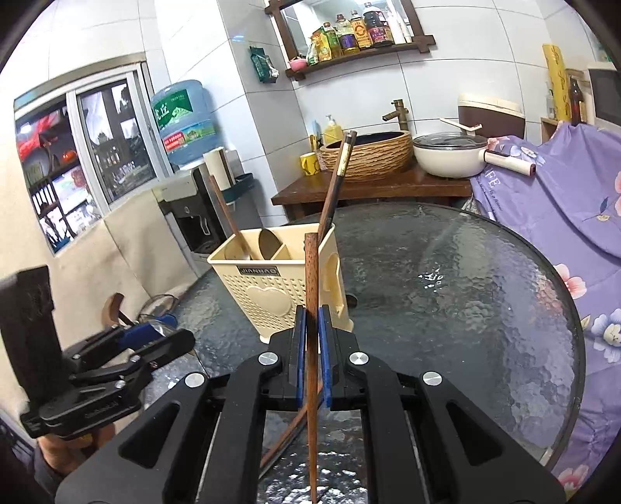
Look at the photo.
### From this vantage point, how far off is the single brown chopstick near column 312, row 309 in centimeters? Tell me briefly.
Looks like 11.9 cm.

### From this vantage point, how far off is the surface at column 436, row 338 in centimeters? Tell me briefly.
Looks like 25.9 cm.

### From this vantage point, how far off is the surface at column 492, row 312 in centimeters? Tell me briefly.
Looks like 25.3 cm.

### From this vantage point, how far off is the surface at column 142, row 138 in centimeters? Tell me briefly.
Looks like 92.3 cm.

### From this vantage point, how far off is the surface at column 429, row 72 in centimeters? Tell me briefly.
Looks like 76.3 cm.

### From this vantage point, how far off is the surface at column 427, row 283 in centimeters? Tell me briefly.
Looks like 34.5 cm.

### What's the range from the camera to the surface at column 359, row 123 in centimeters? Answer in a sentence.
It's about 107.9 cm away.

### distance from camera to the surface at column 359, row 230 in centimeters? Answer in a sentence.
That's 55.3 cm.

